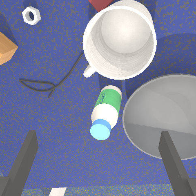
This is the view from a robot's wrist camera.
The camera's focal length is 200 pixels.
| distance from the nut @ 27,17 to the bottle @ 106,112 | 21.6 cm |
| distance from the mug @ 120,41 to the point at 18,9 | 18.9 cm |
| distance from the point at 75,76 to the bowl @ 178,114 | 21.2 cm |
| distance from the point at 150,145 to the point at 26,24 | 33.1 cm |
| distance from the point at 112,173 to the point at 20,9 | 41.6 cm |
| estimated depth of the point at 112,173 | 50.9 cm |
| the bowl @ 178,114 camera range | 38.8 cm |
